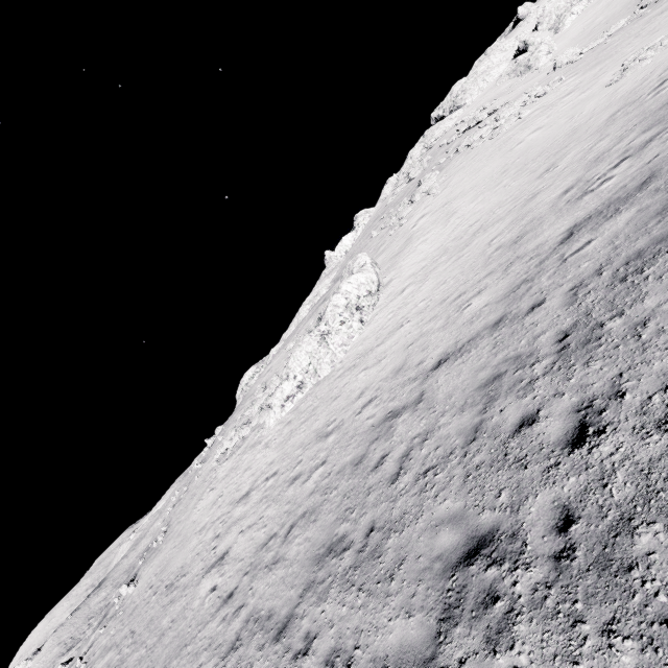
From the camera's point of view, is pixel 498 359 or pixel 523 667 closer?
pixel 523 667

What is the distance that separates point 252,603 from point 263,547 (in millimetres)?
1972

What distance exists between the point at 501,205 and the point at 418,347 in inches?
428

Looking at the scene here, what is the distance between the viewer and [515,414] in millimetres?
6375

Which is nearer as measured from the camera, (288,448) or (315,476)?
(315,476)

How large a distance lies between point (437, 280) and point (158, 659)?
60.6 ft

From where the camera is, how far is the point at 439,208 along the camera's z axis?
2545 cm

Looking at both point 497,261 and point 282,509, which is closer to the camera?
point 282,509

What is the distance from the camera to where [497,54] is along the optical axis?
234ft

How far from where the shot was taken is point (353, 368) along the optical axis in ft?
55.3

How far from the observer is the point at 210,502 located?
62.3 feet

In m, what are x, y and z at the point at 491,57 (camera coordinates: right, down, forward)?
(34.04, -59.82, 72.38)

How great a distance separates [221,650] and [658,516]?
9.96m

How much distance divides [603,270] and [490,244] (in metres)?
8.09

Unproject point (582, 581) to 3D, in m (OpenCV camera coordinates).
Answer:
(2.69, 2.68, 3.61)

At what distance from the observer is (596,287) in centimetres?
750

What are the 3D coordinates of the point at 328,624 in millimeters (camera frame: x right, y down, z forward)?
(-105, 5341, 6137)

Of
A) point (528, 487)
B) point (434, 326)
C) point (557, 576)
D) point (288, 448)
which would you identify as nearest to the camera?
point (557, 576)

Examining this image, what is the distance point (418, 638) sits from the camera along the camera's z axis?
4.59 meters

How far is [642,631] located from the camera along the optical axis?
2.98 m

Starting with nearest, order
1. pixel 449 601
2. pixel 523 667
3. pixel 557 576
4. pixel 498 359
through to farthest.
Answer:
1. pixel 523 667
2. pixel 557 576
3. pixel 449 601
4. pixel 498 359

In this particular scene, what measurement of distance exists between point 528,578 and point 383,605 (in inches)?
100

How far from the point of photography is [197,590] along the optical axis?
12.4 m
